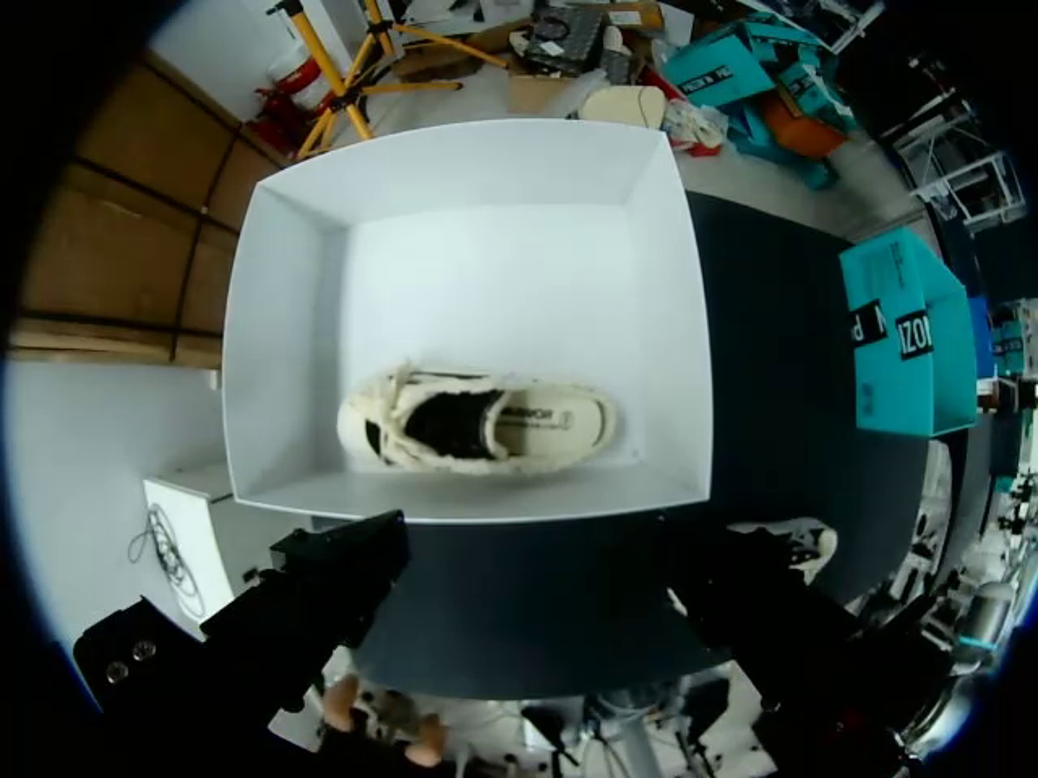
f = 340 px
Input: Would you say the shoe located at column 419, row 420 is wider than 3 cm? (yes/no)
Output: Yes
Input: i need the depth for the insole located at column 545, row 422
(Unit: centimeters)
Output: It's roughly 31.3 cm from the lens.
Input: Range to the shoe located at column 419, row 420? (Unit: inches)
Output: Estimated at 11.1 in.
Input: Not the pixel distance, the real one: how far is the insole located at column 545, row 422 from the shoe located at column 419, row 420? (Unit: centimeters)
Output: About 11.3 cm apart.
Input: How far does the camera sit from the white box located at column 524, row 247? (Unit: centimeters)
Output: Its depth is about 33.9 cm.
